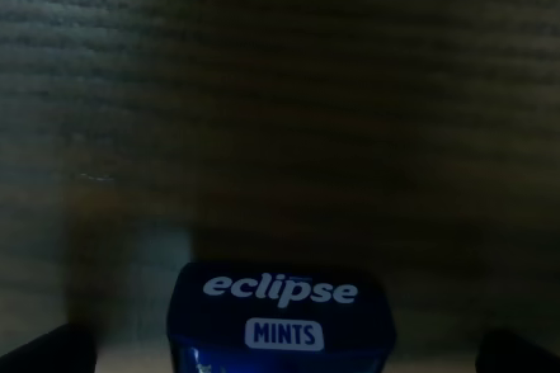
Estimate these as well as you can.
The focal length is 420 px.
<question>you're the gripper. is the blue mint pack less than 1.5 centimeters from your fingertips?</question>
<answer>No.</answer>
